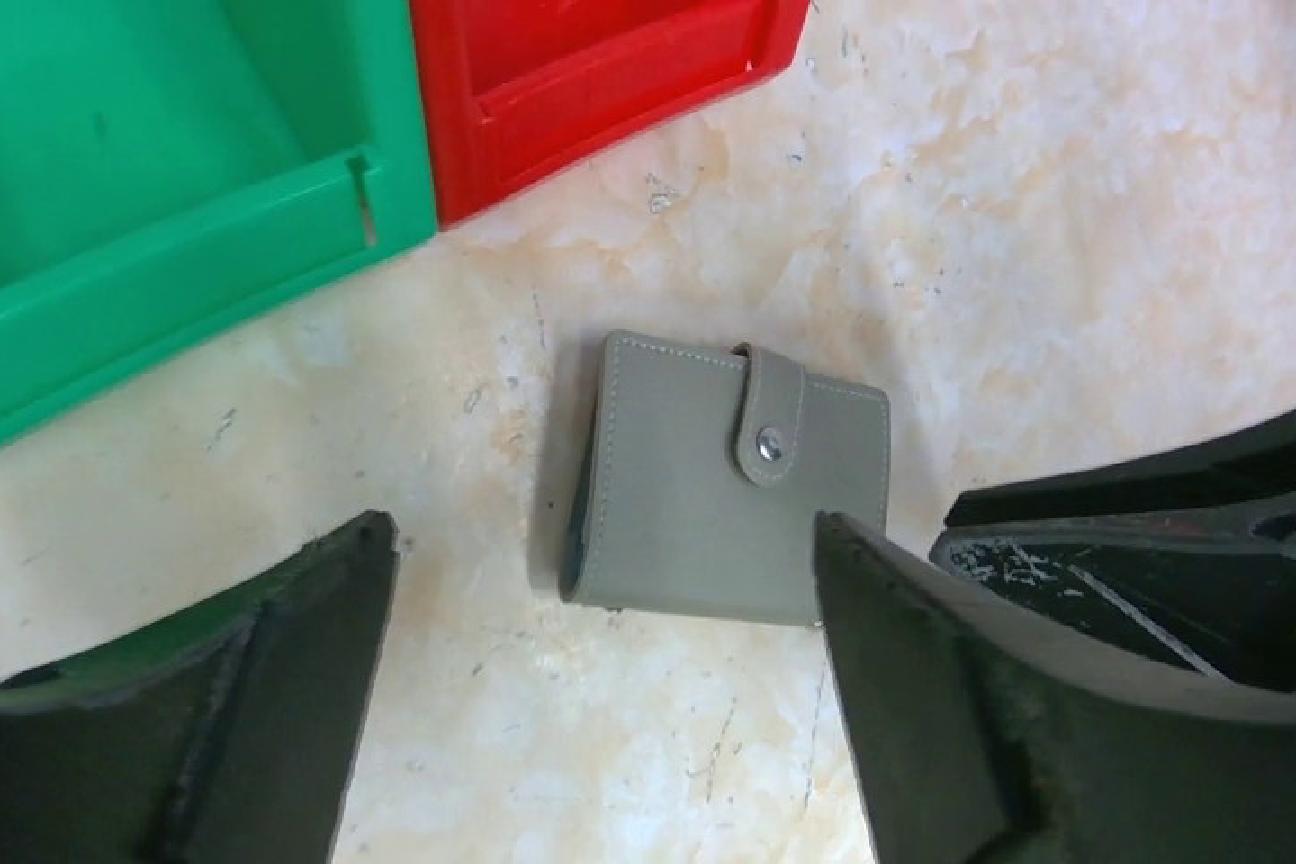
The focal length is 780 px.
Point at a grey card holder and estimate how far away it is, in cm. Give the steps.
Pixel: (738, 441)
Opposite edges: (716, 616), (744, 346)
Apparent span = √((744 - 716)² + (616 - 346)²) = 271 px
Physical span ≈ 8.0 cm
Depth = focal length · physical span / apparent span = 780 · 8.0 / 271 = 23.0 cm
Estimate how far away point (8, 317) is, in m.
0.129
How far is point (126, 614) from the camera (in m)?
0.173
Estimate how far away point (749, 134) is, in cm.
25.5
